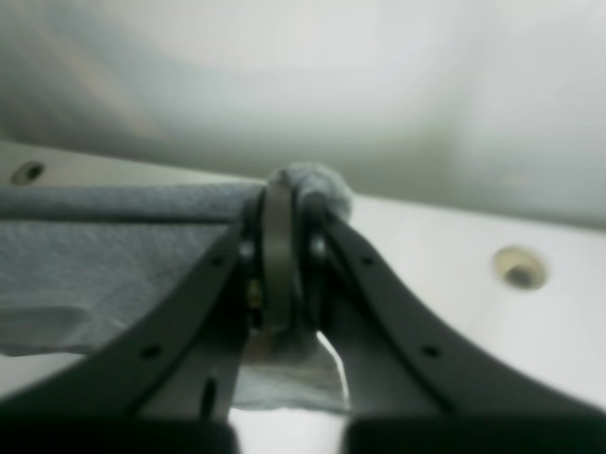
* **range to pixel (389, 34) (meters):** 0.409
* **range to pixel (523, 191) (meters):** 0.517
* **range to pixel (265, 295) (meters):** 0.097
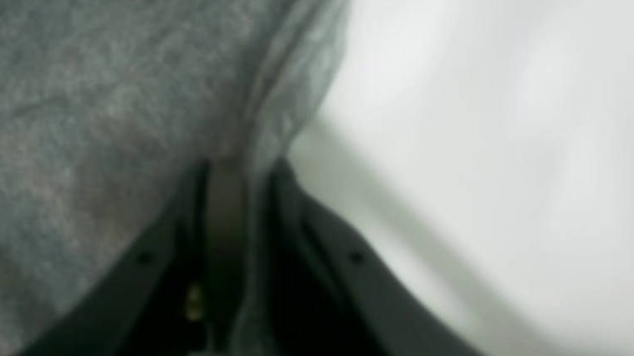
* **range to pixel (94, 172) (meters):** 0.127
* **range to pixel (379, 348) (meters):** 0.063
* **range to pixel (238, 215) (meters):** 0.095
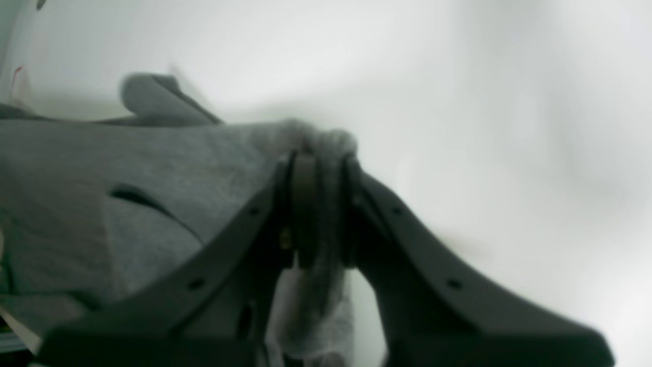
* **range to pixel (461, 164) (meters):** 0.179
* **range to pixel (423, 194) (meters):** 0.187
* **range to pixel (18, 40) (meters):** 0.504
